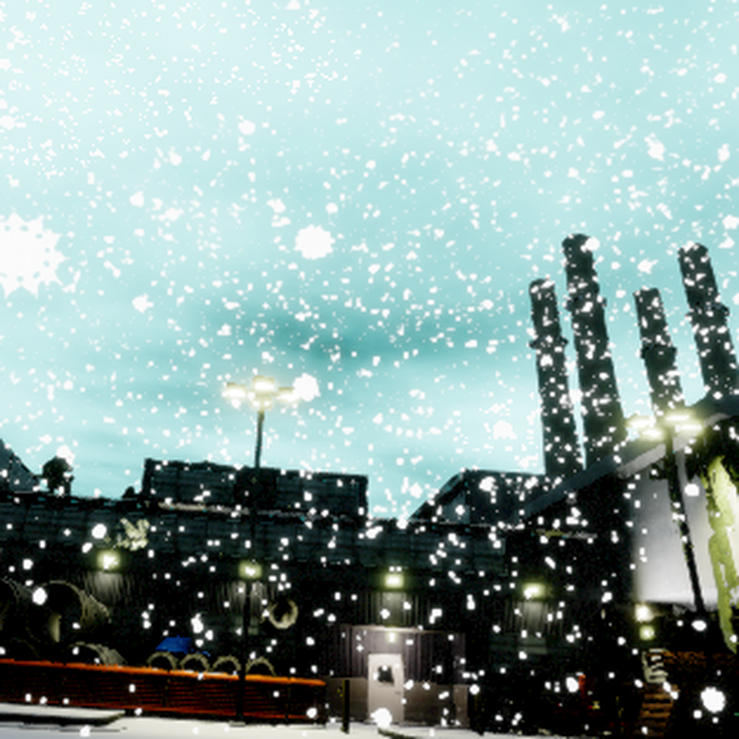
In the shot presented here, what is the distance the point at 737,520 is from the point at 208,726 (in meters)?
18.1

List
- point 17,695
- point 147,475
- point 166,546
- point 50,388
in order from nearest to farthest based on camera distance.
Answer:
point 50,388 → point 17,695 → point 166,546 → point 147,475

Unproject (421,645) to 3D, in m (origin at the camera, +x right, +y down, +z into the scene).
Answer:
(1.92, 11.75, 35.08)

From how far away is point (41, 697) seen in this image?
2195 centimetres

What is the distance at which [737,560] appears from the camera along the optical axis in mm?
27421

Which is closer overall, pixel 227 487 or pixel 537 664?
pixel 537 664

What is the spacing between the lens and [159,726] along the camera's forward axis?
20.3 metres

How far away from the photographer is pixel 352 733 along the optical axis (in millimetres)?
23156

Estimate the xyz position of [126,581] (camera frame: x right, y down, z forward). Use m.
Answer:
(-10.33, 8.72, 31.74)

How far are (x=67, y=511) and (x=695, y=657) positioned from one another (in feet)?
79.3

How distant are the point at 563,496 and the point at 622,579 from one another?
505 centimetres

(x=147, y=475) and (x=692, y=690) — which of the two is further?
(x=147, y=475)

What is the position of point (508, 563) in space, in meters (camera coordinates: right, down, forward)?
(5.71, 8.14, 35.04)

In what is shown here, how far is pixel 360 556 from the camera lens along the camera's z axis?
34098mm

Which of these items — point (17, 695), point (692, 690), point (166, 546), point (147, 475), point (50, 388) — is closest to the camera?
point (50, 388)

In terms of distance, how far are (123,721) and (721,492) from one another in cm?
2041

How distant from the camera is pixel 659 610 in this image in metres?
37.6

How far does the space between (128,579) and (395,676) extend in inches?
477

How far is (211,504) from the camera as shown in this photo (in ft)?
120

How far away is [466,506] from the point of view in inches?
2273

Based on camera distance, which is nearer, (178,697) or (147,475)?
(178,697)

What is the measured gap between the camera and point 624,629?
35.4 m

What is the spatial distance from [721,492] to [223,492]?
21035mm
